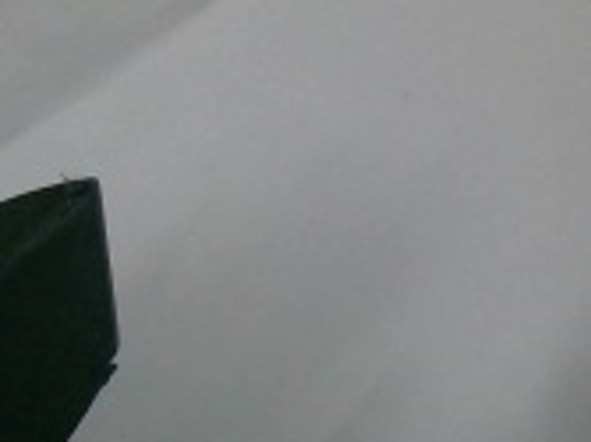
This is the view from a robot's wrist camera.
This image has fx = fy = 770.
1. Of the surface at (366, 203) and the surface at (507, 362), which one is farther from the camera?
the surface at (366, 203)
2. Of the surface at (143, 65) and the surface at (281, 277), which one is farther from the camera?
the surface at (143, 65)
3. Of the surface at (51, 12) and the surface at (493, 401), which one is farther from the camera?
the surface at (51, 12)
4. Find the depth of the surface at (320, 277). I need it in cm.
16.5 cm
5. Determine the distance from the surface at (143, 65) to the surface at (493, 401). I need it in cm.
12.3 cm
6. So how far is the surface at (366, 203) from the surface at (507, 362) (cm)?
4.9 cm
